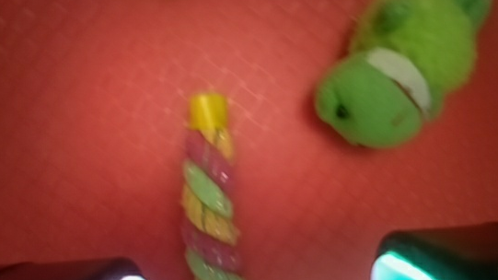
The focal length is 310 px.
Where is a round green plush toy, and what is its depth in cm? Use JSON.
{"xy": [402, 75], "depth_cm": 9.2}
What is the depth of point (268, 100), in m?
0.117
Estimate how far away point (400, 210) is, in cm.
13.1
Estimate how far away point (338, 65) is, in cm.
10.2
